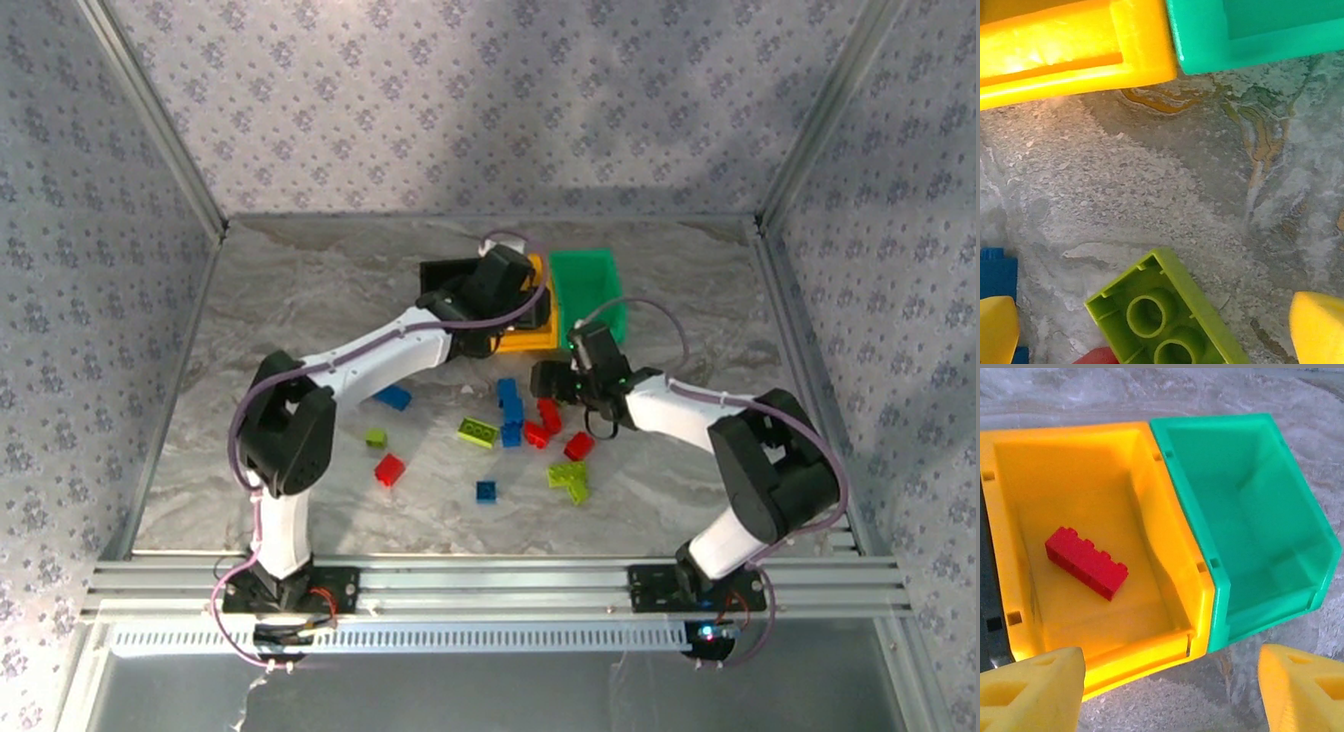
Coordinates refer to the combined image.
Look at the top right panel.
Straight-line distance, pixel (1215, 2) to the upturned lime green lego @ (1166, 320): 3.7 in.
The upturned lime green lego @ (1166, 320) sits 4.1 in from the camera.
Pixel (1270, 211) lies at a distance from pixel (1105, 300) of about 2.6 in.
From where the picture was taken, pixel (1285, 201) is about 4.7 in away.
Measured from the camera, pixel (1181, 85) is 5.4 in away.
Taking depth into account, pixel (1087, 54) and pixel (1208, 300) are 3.8 in apart.
The camera's distance to pixel (1208, 300) is greater than its distance to pixel (1215, 2) by 1.2 in.
The distance between the lens and pixel (1087, 54) is 4.3 in.
